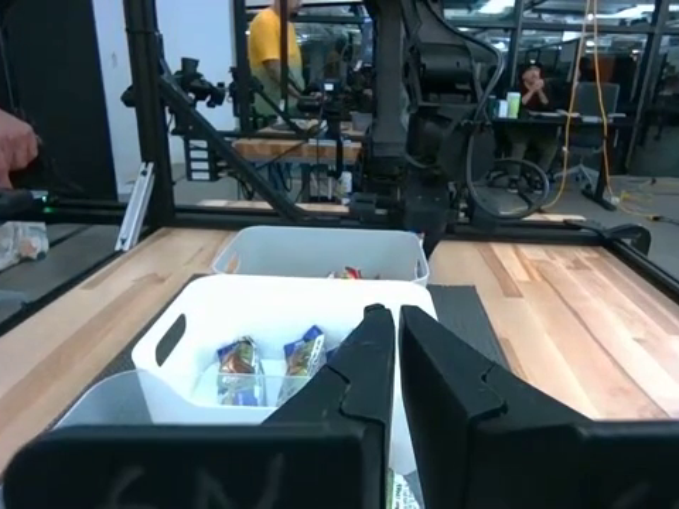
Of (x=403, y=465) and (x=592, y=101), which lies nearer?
(x=403, y=465)

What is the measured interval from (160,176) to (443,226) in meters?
0.471

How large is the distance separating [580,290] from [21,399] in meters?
0.592

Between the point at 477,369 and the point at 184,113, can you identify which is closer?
the point at 477,369

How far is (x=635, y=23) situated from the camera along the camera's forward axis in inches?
146.67

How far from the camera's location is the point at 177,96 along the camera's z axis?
2.319 feet

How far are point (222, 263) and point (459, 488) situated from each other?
409mm

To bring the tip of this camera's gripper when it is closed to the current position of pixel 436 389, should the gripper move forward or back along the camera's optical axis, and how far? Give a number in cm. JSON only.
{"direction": "back", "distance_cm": 3.4}

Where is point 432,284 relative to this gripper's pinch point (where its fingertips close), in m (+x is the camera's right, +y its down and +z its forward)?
(0.101, 0.020, 0.468)

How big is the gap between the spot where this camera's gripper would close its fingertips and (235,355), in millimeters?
300

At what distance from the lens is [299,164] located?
67.58 inches

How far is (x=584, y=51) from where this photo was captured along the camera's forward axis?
381.6 cm

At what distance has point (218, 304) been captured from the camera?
1.287 feet

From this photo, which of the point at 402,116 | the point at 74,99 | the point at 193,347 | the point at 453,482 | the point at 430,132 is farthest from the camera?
the point at 74,99

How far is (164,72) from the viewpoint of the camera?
0.702 meters

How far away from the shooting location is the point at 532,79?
149.62 inches

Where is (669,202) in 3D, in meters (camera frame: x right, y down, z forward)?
(3.063, -0.479, 4.084)

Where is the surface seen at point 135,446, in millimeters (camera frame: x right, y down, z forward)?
(-15, 14, 34)

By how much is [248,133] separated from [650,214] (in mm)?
3578

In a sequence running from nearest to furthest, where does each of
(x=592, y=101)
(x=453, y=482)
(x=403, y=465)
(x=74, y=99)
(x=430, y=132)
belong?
(x=453, y=482), (x=403, y=465), (x=430, y=132), (x=74, y=99), (x=592, y=101)

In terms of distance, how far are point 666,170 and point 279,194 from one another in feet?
15.786

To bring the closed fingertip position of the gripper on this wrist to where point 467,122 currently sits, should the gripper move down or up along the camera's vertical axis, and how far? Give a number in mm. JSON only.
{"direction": "up", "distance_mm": 150}

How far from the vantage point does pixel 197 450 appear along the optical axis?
34 millimetres

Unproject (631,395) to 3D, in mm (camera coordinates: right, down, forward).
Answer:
(246, 119, 373)

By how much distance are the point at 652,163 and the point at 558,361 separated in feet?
15.793

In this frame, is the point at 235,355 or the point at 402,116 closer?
the point at 235,355

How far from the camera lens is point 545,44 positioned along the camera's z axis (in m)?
3.838
